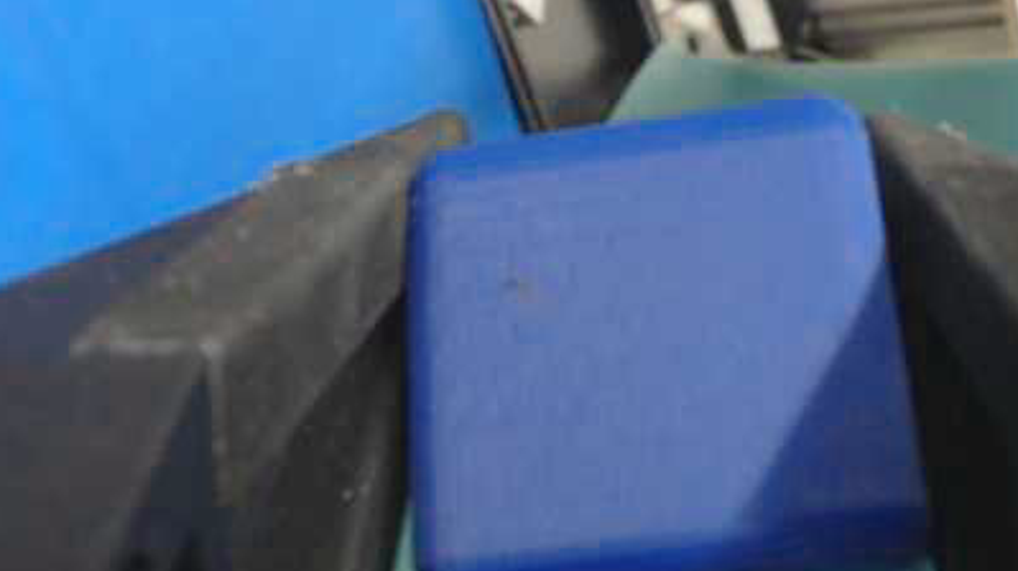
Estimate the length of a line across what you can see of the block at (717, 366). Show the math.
True size ≈ 3.4 cm
Edges: (410, 384), (901, 356)
Size in pixels = √((901 - 410)² + (384 - 356)²) = 492 px
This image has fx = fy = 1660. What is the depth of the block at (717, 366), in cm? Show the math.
Depth = focal length × true size / size in pixels = 1660 × 3.4 / 492 = 11.5 cm
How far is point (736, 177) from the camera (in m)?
0.121
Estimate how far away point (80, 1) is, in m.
0.551
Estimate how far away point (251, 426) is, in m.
0.101
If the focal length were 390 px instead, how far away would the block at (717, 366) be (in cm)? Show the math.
Depth = focal length × true size / size in pixels = 390 × 3.4 / 492 = 2.7 cm
